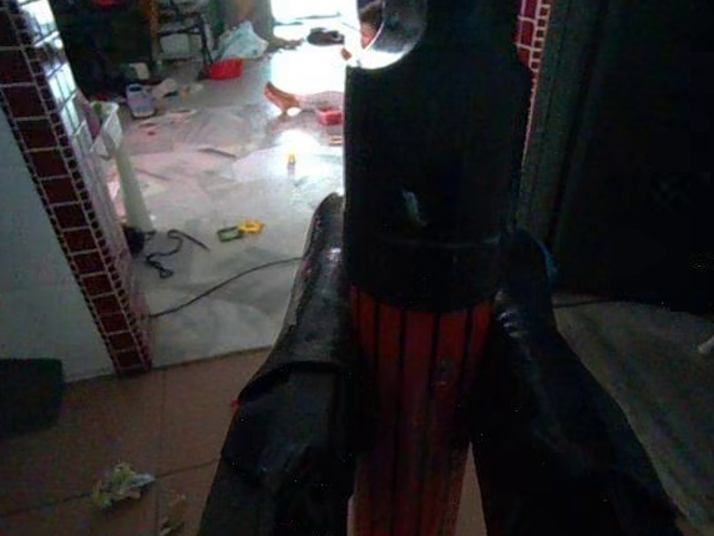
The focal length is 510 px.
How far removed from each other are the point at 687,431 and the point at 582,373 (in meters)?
1.119

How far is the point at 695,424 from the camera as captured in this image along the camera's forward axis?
969 millimetres

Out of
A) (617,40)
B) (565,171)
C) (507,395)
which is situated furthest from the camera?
(565,171)

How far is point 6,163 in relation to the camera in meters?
0.856

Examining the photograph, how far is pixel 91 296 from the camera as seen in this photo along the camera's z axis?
3.343 ft

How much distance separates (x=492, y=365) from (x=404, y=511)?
0.034 m

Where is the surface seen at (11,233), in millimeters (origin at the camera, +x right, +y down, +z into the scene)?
(-614, -61, 925)

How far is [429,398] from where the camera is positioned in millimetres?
69

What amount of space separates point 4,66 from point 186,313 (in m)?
0.693

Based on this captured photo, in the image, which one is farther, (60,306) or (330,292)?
(60,306)

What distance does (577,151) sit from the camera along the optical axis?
1.110 m

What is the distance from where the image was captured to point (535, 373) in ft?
0.214

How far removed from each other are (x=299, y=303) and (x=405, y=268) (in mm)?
27

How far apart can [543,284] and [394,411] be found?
34 mm

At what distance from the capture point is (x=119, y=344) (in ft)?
3.606

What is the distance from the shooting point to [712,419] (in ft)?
3.203

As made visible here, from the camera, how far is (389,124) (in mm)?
58

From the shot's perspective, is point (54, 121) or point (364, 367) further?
point (54, 121)

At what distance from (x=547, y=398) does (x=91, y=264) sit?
1.060 m

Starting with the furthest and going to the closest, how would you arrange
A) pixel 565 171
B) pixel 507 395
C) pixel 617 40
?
1. pixel 565 171
2. pixel 617 40
3. pixel 507 395

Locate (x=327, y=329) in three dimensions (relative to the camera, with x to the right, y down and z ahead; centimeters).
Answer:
(-0.4, 0.8, 6.9)

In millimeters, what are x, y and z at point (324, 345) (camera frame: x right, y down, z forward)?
(-4, 10, 67)
